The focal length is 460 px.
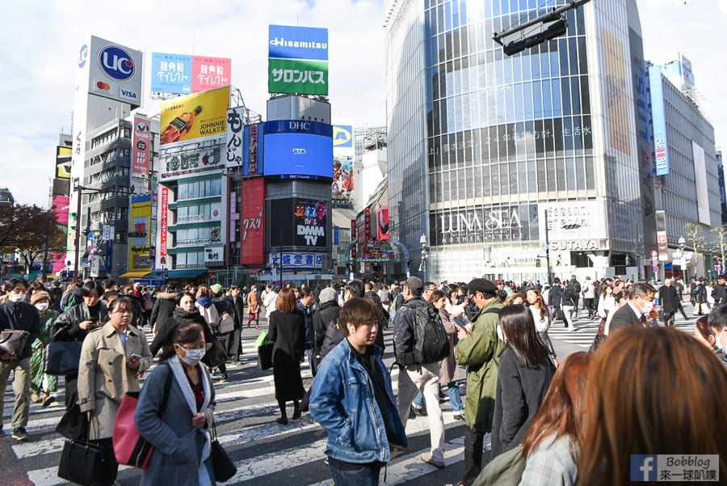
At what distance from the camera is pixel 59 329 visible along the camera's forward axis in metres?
5.70

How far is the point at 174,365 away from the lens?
3.29m

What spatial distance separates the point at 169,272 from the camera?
59219mm

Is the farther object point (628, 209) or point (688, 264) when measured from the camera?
point (688, 264)

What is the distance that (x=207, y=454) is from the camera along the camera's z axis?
335 cm

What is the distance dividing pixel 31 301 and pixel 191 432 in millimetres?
6462

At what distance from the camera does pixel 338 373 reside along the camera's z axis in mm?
3113

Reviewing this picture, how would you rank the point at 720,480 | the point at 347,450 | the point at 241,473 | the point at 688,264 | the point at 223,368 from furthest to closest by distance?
the point at 688,264 → the point at 223,368 → the point at 241,473 → the point at 347,450 → the point at 720,480

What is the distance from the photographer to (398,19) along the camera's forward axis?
64375 millimetres

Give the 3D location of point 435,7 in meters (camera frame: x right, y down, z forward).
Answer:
(7.94, -25.82, 51.06)

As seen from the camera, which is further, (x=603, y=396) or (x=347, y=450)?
(x=347, y=450)

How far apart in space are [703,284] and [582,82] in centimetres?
3035

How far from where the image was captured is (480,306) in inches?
233

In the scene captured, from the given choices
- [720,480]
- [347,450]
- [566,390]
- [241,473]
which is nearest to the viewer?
[720,480]

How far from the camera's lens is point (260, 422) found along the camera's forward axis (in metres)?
7.01

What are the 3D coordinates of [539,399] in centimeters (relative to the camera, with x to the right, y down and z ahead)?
(126, 111, 332)

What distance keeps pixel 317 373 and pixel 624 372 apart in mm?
2134

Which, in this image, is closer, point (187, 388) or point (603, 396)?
point (603, 396)

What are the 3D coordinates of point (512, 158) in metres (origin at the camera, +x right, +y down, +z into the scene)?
(15.06, -8.57, 46.97)

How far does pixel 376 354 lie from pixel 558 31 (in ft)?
25.5

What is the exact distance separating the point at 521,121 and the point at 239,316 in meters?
41.0

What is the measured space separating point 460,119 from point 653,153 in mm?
29451

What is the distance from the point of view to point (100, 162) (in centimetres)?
7612
